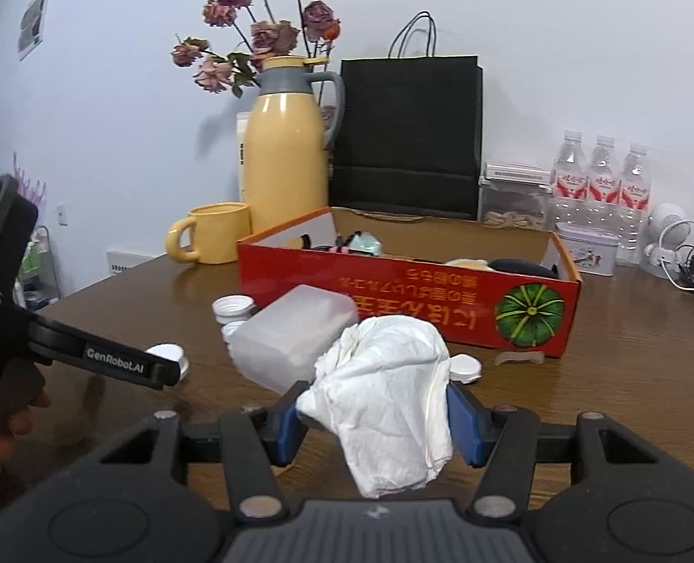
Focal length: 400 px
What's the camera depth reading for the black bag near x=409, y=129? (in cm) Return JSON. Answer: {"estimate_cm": 62.3}
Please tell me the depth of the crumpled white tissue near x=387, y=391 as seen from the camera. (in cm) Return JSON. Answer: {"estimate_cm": 11.0}
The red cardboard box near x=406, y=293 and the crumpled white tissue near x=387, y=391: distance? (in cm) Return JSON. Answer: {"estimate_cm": 23.3}
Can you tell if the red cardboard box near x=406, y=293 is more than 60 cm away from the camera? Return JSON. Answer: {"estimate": false}
